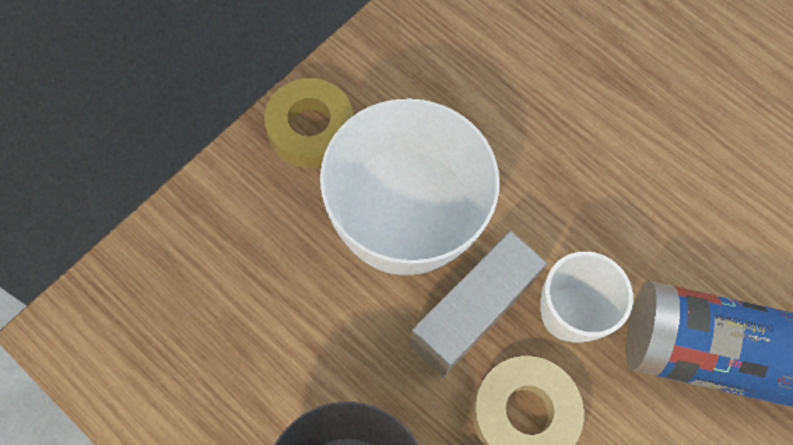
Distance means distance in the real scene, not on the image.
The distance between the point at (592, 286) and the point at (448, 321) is 4.4 inches.
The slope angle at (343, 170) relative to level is 78°.
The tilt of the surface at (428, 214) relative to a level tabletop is 0°.
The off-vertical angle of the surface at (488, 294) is 90°.
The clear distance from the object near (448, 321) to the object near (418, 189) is 0.5 inches.
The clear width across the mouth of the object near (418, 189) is 4.5 inches.
